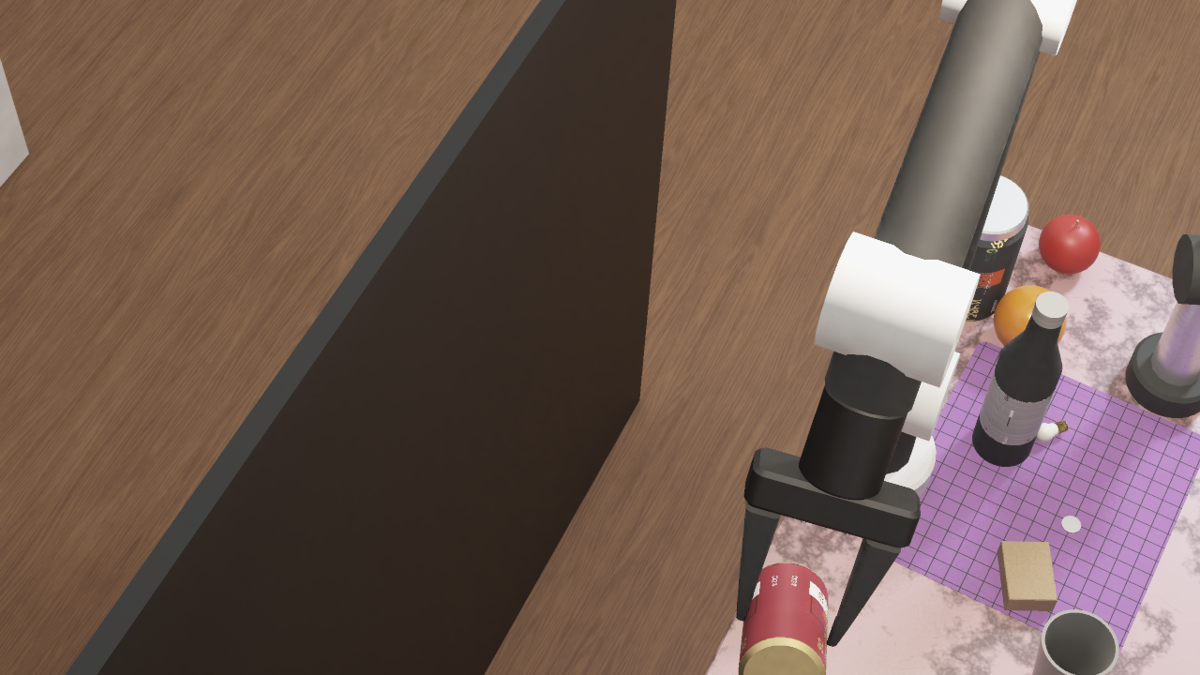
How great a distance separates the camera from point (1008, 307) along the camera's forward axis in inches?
79.63

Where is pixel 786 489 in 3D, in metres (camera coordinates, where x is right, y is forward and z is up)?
(0.138, 1.477, -0.113)

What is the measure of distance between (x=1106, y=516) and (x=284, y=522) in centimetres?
81.9

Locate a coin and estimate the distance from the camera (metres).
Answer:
(1071, 524), 1.941 metres

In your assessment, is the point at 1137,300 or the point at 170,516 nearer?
the point at 1137,300

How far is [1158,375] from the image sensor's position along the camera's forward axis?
2006mm

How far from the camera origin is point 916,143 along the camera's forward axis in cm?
147.4

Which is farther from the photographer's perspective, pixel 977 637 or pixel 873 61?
pixel 873 61

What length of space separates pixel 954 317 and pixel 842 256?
0.090m

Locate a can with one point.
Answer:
(786, 623)

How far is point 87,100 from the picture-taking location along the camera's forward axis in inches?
121.54

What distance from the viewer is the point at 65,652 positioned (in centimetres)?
254.1

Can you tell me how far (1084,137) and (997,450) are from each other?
1285mm

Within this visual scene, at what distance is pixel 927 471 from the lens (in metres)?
1.932

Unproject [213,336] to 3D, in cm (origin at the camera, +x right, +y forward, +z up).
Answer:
(-55.2, 283.6, 0.2)

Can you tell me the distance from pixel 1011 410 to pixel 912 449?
0.103m

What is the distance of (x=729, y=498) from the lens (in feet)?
8.887

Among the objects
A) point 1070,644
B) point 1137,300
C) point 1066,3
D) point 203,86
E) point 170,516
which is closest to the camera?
point 1066,3

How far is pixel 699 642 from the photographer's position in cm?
258.0
